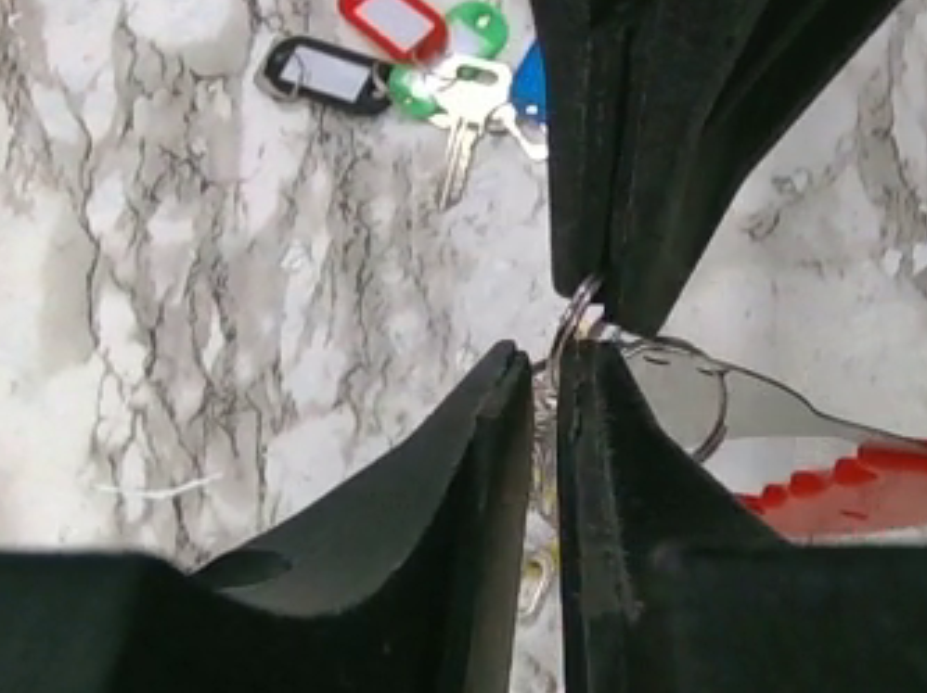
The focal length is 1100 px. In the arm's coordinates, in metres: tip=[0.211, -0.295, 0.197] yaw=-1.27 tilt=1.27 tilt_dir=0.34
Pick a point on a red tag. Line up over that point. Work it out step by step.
Red tag: at (377, 4)
Spot straight below the gripper: (650, 528)
Error right in the image ~ -0.090 m
Error up in the image ~ 0.178 m
Image right, in the arm's axes = (cos(yaw), sin(yaw)) = (cos(-1.27), sin(-1.27)) = (0.296, -0.955)
Image up, in the arm's axes = (-sin(yaw), cos(yaw)) = (0.955, 0.296)
Move = error right * image right + error up * image up = -0.090 * (0.296, -0.955) + 0.178 * (0.955, 0.296) = (0.143, 0.139) m
Goal = tip + move = (0.211, -0.295) + (0.143, 0.139) = (0.354, -0.156) m
Length of the move = sqrt(0.143**2 + 0.139**2) = 0.199 m
Already lined up (within 0.02 m)? 0.199 >= 0.02, so no
